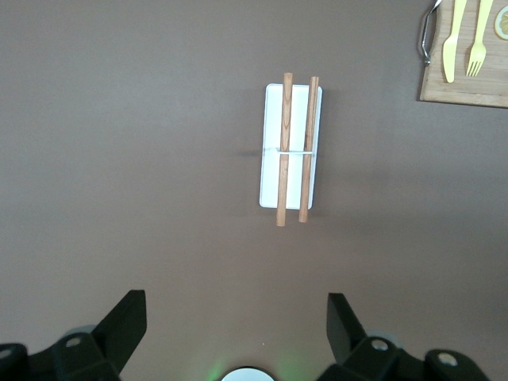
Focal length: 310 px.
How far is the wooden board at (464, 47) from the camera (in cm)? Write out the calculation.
Real size ≈ 15.1 cm
Endpoints: (464, 15), (464, 103)
Apparent size = 103 − 15 = 88 px
Depth = focal length × real size ÷ apparent size = 310 × 15.1 ÷ 88 = 53.2 cm
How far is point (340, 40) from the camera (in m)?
0.57
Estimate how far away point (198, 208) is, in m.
0.64
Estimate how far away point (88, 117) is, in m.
0.61
